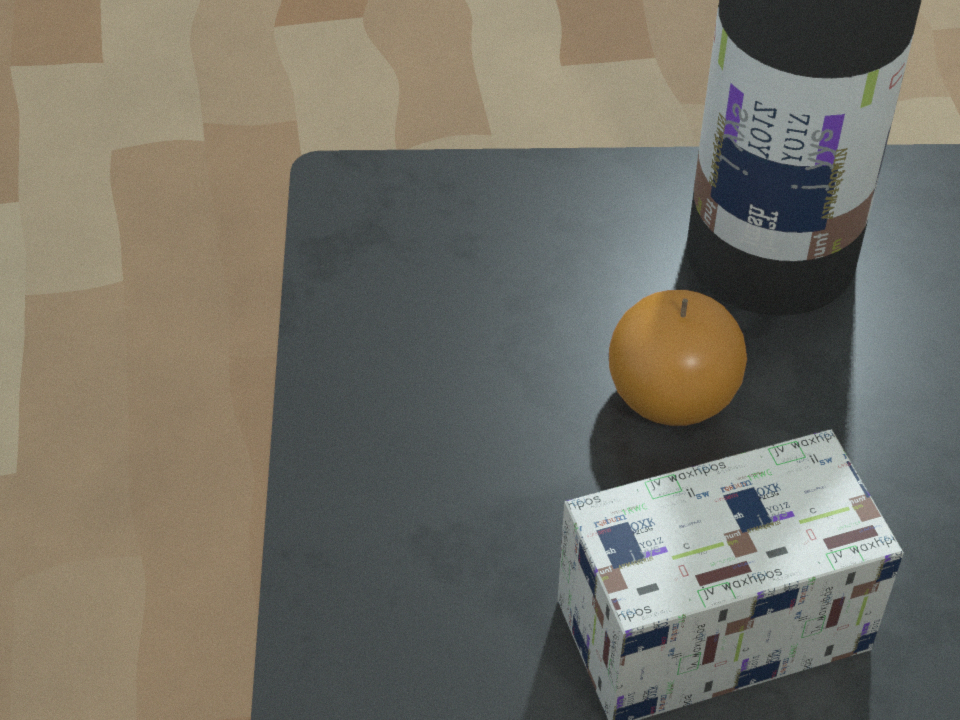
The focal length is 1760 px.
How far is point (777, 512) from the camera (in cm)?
71.3
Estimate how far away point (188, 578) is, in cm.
78.2
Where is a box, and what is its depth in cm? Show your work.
Pixel: (724, 575)
Opposite edges: (567, 620), (886, 525)
Apparent size = sqrt((886 - 567)^2 + (620 - 525)^2) = 333 px
Actual size: about 14.1 cm
Distance = focal length * actual size / apparent size = 1760 * 14.1 / 333 = 74.5 cm
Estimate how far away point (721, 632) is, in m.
0.70
